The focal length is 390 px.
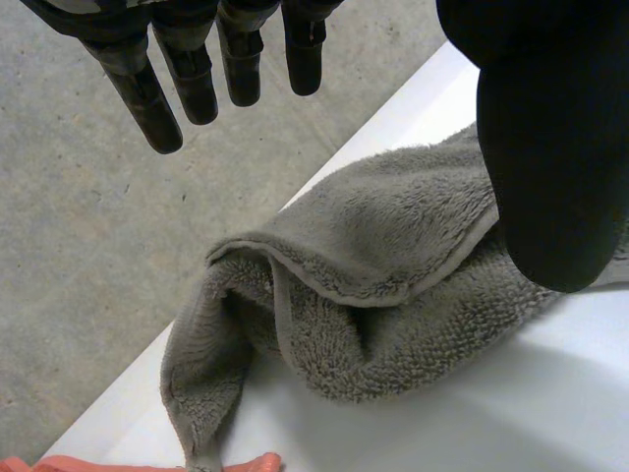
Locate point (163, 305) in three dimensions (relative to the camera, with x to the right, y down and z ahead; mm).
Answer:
(-190, 82, 480)

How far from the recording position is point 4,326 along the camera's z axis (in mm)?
411

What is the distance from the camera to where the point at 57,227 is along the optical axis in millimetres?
428

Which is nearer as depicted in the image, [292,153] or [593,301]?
[593,301]

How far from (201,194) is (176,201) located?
33 mm

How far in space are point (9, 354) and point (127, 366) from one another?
0.389ft

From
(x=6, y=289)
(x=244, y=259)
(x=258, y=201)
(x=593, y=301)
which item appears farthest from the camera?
(x=258, y=201)

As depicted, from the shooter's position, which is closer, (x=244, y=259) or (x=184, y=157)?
(x=244, y=259)

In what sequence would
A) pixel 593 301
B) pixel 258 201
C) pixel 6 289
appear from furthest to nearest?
pixel 258 201 > pixel 6 289 > pixel 593 301

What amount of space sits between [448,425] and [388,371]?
0.032 metres

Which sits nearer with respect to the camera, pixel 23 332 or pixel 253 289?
pixel 253 289

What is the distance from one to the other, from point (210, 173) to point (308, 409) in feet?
1.258

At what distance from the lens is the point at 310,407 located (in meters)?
0.178

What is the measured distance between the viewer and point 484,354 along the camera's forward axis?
0.143 m

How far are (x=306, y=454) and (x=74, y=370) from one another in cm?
39.8

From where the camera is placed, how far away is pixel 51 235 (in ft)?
1.397

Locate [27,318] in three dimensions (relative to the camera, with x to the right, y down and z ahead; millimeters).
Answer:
(-317, 87, 419)

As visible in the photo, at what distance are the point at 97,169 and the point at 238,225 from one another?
0.177 meters

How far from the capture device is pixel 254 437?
0.189 m

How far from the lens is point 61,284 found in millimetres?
432

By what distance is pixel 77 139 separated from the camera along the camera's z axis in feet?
1.417

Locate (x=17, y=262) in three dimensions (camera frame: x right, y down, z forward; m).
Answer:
(-0.322, 0.025, 0.413)

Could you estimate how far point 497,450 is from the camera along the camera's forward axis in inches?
4.51
